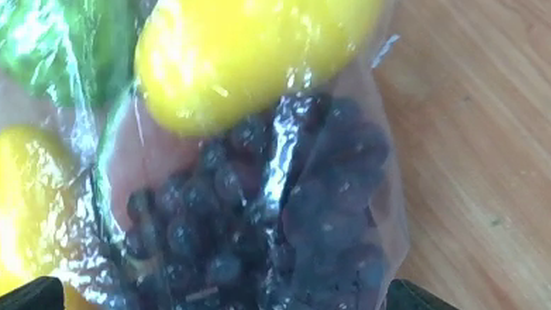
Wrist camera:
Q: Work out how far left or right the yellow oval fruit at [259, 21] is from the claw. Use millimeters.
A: My estimate is 12mm right.
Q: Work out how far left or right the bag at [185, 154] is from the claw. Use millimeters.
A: My estimate is 19mm left.
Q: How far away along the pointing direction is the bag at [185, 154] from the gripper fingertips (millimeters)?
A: 87mm.
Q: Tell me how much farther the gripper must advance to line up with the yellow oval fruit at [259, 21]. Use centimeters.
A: About 11.1cm, forward only.
